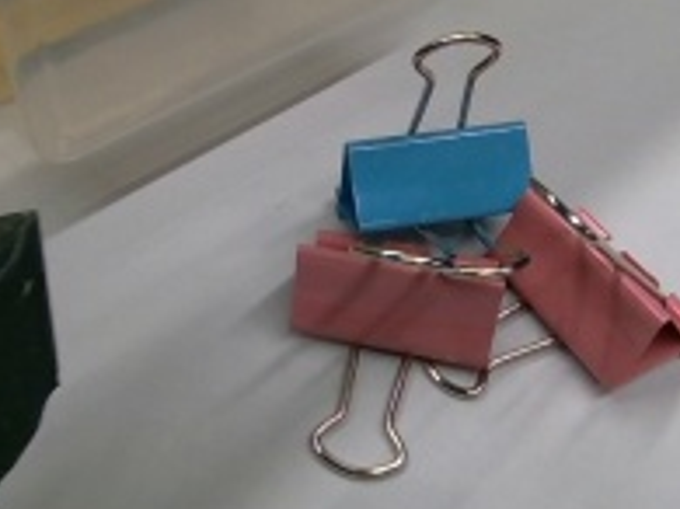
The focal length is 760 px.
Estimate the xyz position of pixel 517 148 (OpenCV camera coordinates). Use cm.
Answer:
(3.9, -2.4, 16.8)

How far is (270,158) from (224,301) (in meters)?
0.050

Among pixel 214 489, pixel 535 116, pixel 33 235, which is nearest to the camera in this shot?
pixel 33 235

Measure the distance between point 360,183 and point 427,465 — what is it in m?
0.061

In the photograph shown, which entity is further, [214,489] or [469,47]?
[469,47]

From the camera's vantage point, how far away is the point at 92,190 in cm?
19.3

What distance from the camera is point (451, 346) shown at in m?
0.156

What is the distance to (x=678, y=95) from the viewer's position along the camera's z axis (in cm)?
22.6

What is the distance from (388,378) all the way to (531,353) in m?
0.031

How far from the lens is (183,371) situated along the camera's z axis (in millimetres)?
157

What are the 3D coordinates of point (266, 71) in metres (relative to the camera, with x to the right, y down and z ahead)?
(-0.022, -0.056, 0.230)

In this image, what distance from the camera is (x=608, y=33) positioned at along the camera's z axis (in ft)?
0.818

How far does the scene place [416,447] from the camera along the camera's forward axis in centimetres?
14.7

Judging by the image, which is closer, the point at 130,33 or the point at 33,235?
the point at 33,235

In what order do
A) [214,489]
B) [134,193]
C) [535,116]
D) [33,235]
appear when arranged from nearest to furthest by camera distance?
[33,235], [214,489], [134,193], [535,116]

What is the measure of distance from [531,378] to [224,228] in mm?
80

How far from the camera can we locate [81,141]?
16.2 centimetres

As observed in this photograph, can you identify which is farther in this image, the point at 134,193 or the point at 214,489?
the point at 134,193

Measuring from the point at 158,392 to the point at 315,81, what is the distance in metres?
0.112

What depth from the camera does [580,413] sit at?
15.3cm

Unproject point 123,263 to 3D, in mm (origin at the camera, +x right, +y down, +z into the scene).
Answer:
(-51, 2, 177)

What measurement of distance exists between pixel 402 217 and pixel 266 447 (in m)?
0.057

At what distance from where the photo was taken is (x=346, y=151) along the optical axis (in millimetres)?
167
